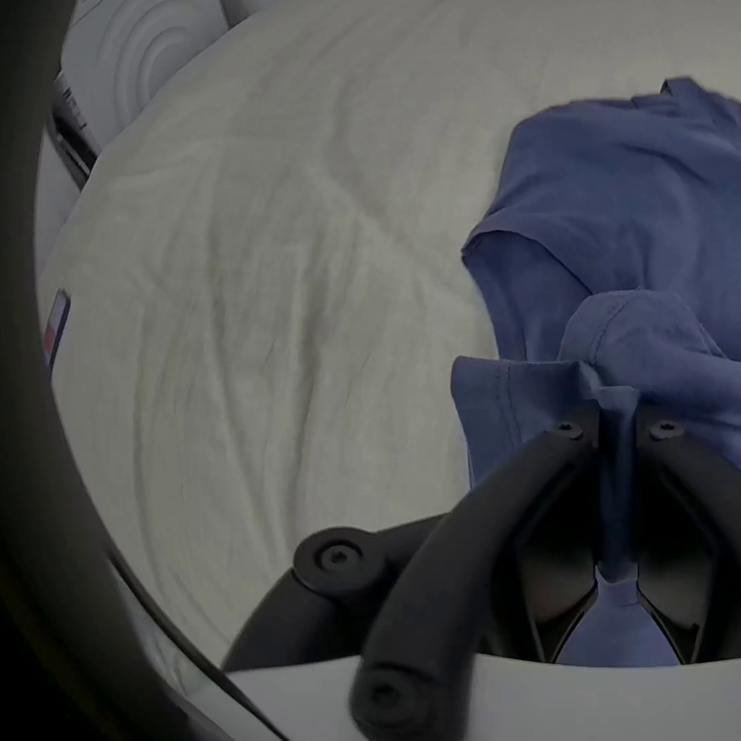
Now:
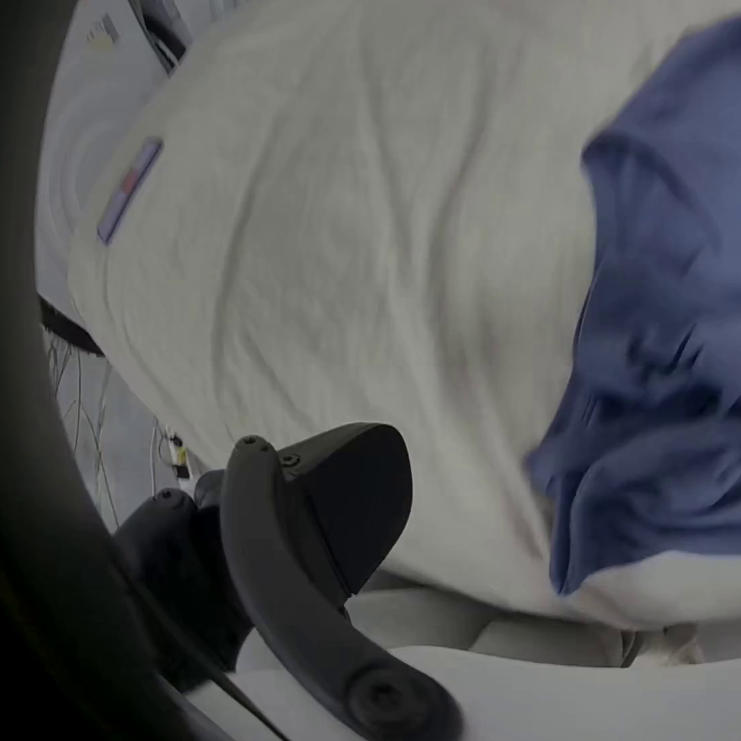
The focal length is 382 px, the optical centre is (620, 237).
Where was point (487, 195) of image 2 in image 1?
[326, 480]
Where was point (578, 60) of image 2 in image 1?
[413, 263]
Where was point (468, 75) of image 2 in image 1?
[298, 291]
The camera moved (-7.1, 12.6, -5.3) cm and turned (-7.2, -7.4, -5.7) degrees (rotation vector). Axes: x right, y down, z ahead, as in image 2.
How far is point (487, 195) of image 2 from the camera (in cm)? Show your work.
In image 1: (326, 480)
Lens distortion: too large to triangulate
Depth by eye: about 23.0 cm
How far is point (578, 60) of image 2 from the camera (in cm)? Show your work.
In image 1: (413, 263)
Lens distortion: too large to triangulate
Depth by eye: about 30.1 cm
